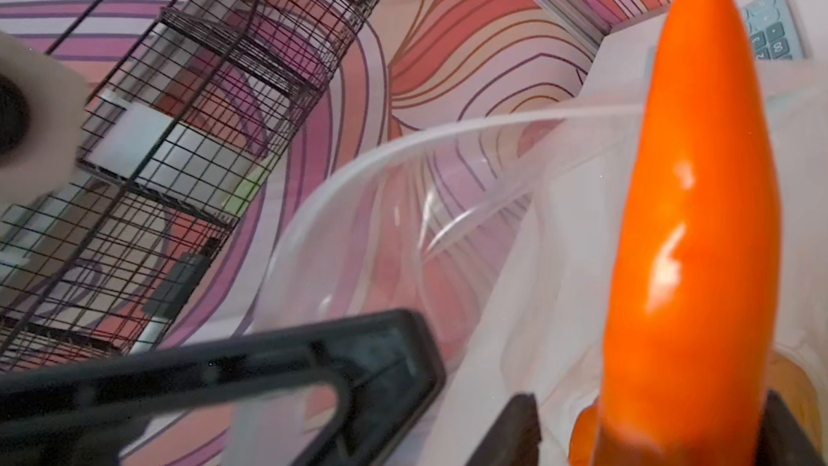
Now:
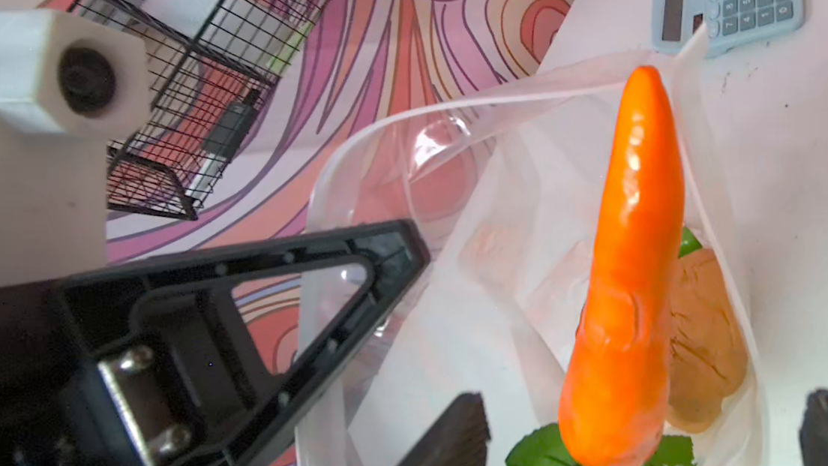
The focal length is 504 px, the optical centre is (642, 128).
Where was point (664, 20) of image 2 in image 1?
hidden
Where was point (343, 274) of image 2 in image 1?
moved
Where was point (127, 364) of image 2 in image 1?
moved
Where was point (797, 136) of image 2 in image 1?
[826, 194]
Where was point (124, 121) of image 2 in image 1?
moved
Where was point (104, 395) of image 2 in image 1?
out of view
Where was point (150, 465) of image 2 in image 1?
out of view
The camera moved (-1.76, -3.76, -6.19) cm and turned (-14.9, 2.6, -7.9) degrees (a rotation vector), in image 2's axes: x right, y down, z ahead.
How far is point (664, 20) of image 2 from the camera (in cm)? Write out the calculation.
Match in image 1: hidden, so can't triangulate
Depth by eye ≈ 51.0 cm
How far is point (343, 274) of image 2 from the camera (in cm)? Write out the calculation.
Match in image 1: it moved, so can't triangulate
Depth by eye ≈ 15.3 cm
